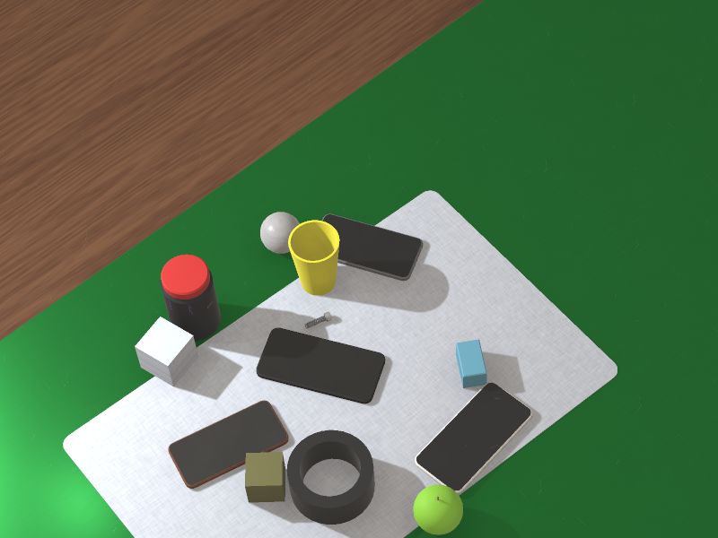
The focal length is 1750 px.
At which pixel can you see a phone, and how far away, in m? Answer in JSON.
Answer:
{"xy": [375, 247], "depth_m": 2.406}

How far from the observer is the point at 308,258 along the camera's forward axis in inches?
93.68

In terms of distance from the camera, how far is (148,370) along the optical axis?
232.0cm

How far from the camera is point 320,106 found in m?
3.65

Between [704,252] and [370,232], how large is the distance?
458 millimetres

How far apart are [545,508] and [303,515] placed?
0.30m

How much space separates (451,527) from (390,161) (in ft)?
1.94

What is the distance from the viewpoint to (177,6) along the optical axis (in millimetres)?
3823

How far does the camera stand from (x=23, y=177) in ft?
11.76

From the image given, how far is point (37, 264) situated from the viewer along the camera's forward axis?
3.47 meters

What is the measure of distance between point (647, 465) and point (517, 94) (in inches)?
24.42

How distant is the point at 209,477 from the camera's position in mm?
2225

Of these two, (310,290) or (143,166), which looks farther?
(143,166)

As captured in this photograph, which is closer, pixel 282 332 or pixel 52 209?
pixel 282 332

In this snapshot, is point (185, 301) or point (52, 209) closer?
point (185, 301)

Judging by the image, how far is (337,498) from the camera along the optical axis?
2157 millimetres

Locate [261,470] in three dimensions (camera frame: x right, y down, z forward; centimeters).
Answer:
(-12.1, 25.1, 218.4)

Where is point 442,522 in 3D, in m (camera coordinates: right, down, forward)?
(0.101, 0.309, 2.136)
